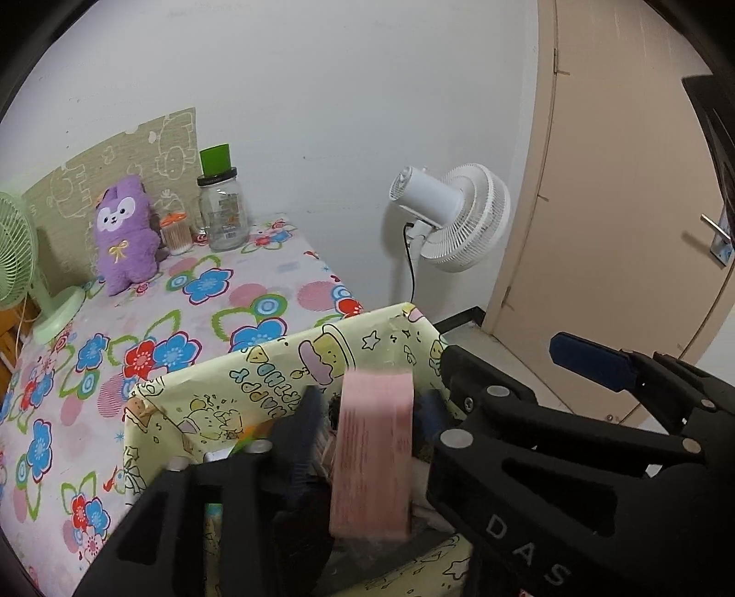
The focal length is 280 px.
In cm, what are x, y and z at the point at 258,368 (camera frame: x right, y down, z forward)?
(-6.5, 2.8, 15.3)

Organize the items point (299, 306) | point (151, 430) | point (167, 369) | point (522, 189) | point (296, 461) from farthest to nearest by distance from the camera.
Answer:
point (522, 189) > point (299, 306) > point (167, 369) > point (151, 430) > point (296, 461)

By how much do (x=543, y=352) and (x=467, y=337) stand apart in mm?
383

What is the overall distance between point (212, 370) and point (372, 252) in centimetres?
70.4

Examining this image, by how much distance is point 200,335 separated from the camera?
289 millimetres

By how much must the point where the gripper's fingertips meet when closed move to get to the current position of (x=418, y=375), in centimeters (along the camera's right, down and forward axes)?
(3.2, 0.1, 5.0)

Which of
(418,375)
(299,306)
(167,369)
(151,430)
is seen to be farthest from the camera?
(299,306)

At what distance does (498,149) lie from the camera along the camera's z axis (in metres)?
0.77

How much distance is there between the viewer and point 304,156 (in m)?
0.54

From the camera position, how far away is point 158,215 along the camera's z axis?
432mm

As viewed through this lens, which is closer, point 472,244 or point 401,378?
point 401,378

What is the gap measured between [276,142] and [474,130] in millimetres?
593

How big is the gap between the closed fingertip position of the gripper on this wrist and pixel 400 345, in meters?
0.07

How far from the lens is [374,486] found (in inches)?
3.67

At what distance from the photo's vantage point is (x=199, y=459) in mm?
160

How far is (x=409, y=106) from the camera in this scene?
21.99 inches

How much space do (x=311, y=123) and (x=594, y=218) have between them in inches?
35.08

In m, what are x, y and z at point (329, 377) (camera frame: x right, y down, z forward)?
(-0.027, 0.037, 0.183)

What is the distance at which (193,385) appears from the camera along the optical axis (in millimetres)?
137

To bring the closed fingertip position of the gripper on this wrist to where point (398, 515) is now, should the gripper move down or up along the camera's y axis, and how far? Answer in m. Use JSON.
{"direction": "down", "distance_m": 0.037}

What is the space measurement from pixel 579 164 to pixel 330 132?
79.3 cm

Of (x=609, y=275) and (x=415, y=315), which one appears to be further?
(x=609, y=275)

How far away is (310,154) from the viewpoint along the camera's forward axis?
21.21 inches

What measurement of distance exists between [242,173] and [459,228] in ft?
1.59

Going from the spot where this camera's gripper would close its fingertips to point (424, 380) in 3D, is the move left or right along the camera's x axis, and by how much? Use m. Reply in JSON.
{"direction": "right", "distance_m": 0.035}

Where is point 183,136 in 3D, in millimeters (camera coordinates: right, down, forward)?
(-364, -360, 371)
